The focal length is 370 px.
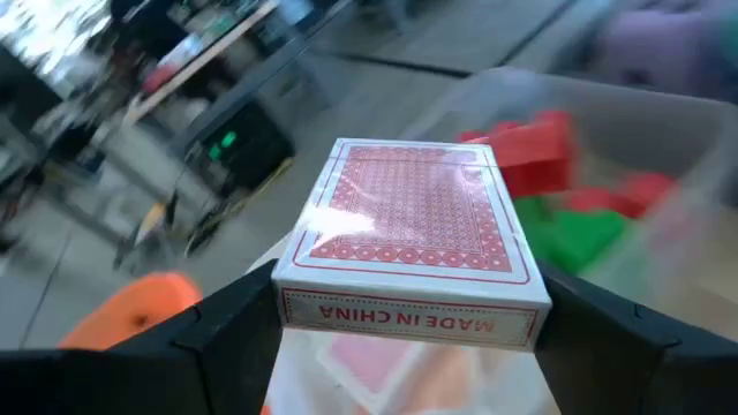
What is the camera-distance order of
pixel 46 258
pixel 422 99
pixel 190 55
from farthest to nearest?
pixel 46 258 → pixel 190 55 → pixel 422 99

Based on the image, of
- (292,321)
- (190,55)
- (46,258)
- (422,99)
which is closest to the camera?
(292,321)

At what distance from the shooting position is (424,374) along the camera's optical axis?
0.22 m

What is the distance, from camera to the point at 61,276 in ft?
11.58

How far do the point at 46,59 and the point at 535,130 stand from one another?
11.676 feet

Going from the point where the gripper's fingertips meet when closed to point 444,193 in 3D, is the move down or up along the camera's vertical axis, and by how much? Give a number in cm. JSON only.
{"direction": "up", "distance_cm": 2.5}

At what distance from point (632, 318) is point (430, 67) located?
279.0 centimetres

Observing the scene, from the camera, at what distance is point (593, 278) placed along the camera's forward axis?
17.8 centimetres

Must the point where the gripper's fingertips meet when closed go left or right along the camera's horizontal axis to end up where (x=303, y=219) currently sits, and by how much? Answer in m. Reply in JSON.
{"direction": "left", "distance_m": 0.029}

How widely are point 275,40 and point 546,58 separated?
6.630 ft

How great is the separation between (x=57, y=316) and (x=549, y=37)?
405.1 cm

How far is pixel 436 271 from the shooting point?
8.9 centimetres

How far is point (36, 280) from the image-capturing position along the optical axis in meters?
3.55

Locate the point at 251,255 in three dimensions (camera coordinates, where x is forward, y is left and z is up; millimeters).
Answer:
(2200, 704, -260)

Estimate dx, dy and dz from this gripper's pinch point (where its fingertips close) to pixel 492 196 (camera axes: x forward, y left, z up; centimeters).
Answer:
(0.5, -2.7, 2.4)

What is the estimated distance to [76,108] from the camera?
2.55m

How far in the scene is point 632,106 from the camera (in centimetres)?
22.2

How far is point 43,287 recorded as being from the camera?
333.5 centimetres

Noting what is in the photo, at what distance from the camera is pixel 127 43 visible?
2750mm

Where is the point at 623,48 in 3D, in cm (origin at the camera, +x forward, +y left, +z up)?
(25.8, -17.6, 11.4)

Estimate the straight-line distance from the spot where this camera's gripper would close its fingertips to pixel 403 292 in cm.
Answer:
2.5

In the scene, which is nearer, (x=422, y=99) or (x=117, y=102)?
(x=422, y=99)

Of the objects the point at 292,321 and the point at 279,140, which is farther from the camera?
the point at 279,140

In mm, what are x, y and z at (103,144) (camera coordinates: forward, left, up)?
(2713, 1969, 489)

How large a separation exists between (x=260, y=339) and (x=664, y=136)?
24.7 centimetres

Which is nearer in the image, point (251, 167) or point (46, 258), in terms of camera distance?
point (251, 167)

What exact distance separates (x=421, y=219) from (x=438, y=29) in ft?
10.85
